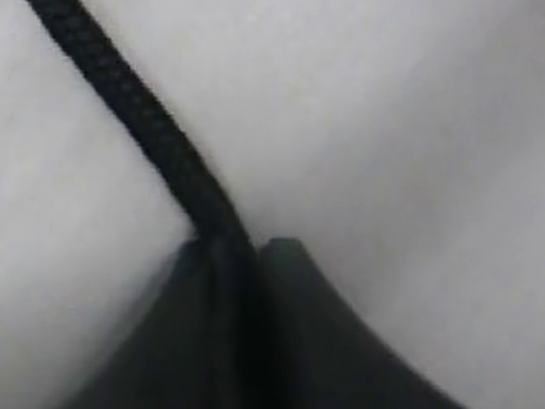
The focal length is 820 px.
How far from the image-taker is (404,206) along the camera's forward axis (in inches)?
4.87

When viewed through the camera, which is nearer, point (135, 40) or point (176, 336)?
point (176, 336)

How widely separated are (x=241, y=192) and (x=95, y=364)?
0.03 meters

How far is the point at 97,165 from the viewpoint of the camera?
0.396ft

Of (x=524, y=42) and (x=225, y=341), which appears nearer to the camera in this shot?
(x=225, y=341)

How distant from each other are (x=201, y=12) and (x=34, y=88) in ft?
0.09

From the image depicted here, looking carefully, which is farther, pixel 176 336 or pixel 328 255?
pixel 328 255

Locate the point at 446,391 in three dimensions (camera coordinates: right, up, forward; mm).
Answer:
(26, -27, 127)

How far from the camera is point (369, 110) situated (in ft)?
0.40

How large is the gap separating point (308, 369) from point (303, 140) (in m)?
0.05

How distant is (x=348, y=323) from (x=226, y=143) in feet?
0.13

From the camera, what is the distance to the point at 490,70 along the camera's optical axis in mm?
123

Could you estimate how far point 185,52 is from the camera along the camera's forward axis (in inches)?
4.72

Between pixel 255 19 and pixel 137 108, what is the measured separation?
2.2cm

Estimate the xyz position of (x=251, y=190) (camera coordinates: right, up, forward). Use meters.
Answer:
(-0.003, 0.002, 0.122)

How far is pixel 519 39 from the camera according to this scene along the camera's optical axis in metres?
0.12

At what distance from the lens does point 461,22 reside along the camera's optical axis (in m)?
0.12

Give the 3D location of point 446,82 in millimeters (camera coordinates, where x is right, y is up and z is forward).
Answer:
(26, 18, 123)

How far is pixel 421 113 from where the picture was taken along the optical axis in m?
0.12

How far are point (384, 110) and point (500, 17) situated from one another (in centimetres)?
2.2

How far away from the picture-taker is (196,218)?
0.397 ft
